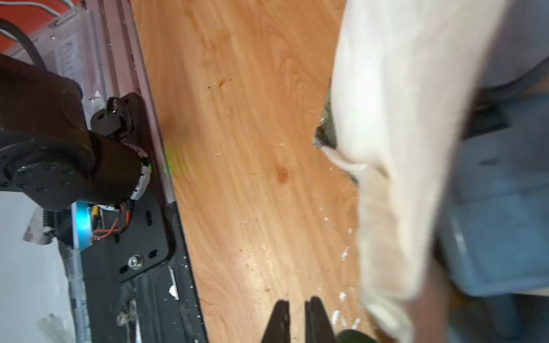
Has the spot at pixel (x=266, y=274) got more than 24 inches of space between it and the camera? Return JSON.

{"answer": false}

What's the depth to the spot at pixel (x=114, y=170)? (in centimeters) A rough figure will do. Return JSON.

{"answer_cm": 28}

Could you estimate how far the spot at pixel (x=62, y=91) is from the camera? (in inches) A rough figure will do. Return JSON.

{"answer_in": 9}

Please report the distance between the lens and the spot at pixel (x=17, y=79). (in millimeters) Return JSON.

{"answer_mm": 206}

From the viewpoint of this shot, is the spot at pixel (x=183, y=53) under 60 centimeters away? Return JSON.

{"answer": true}

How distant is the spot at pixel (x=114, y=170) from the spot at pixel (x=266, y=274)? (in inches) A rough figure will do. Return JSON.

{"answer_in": 7}

